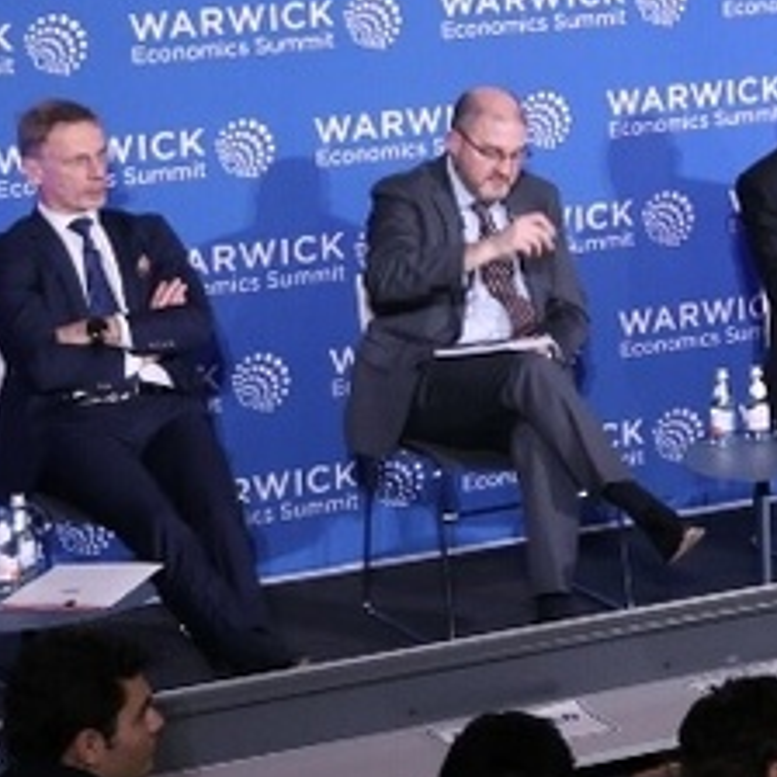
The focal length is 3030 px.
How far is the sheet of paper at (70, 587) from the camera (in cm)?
591.8
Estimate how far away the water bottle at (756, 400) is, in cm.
708.8
